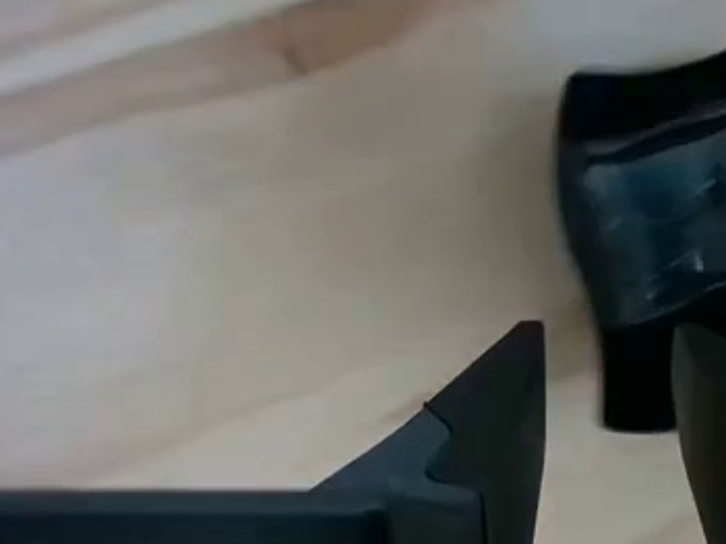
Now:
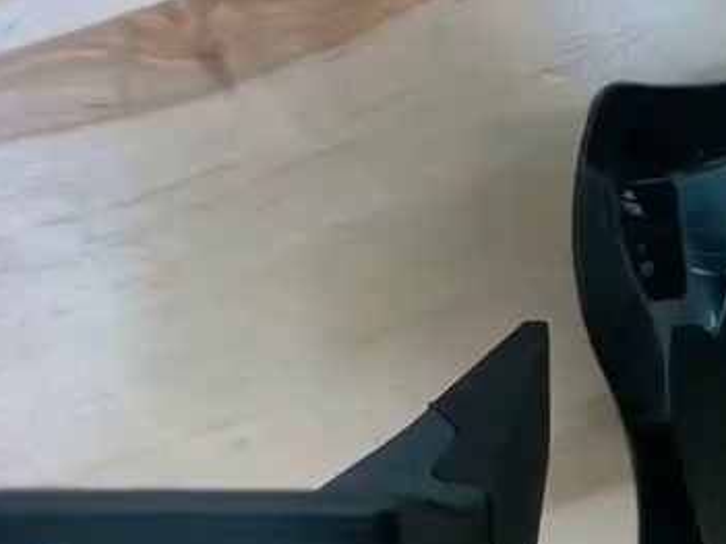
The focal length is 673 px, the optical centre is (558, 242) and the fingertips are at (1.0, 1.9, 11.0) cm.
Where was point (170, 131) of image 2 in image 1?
[257, 107]
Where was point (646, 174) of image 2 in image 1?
[603, 144]
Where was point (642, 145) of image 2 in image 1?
[598, 121]
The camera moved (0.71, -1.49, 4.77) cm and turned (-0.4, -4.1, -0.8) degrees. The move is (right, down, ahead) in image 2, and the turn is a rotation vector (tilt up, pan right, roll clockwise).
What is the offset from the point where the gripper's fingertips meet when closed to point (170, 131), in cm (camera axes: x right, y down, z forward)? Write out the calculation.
In image 1: (257, 107)
Lens distortion: small
Corrected for the turn = (257, 107) rotated by (0.4, 4.1, 0.8) degrees = (315, 102)
Disparity in x = 315 - 170 = 145 px
Pixels from centre = 315 - 558 = -243 px
Depth = (focal length * move right - pixels from centre * move ahead) / disparity = (673 * 0.71 - (-243) * 4.77) / 145 = (477.83 - (-1159.11)) / 145 = 1636.94 / 145 = 11.3 cm
Right of the camera = (x - centre x) * depth / focal length = (170 - 558) * 11.3 / 673 = -6.5 cm
Down from the camera = (y - centre y) * depth / focal length = (131 - 242) * 11.3 / 673 = -1.9 cm
From the fingertips = (right, down, depth) - fingertips = (-6.5, -1.9, 11.3) - (1.0, 1.9, 11.0) = (-7.5, -3.8, 0.3) cm
Between the fingers? no
